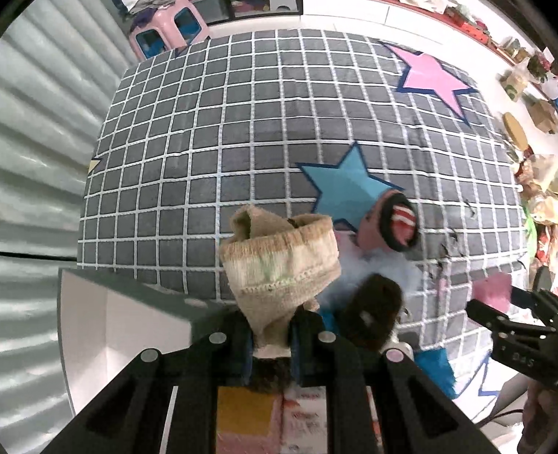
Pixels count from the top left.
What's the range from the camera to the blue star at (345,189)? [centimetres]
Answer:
18.7 centimetres
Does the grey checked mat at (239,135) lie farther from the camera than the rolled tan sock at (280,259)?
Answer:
Yes
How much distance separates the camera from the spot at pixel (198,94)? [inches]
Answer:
8.5 inches
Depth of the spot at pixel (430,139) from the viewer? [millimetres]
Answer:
191 millimetres
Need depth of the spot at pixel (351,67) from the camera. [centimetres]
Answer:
21.3 centimetres
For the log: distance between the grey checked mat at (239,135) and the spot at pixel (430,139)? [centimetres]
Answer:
20.2 centimetres
